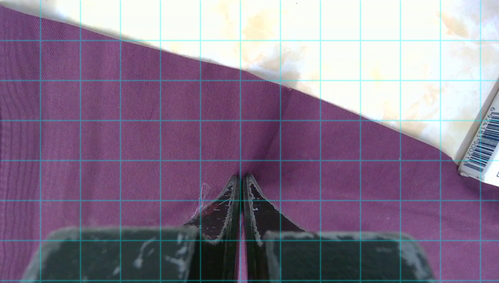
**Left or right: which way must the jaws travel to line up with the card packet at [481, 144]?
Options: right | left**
right

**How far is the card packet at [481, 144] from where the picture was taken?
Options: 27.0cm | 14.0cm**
14.0cm

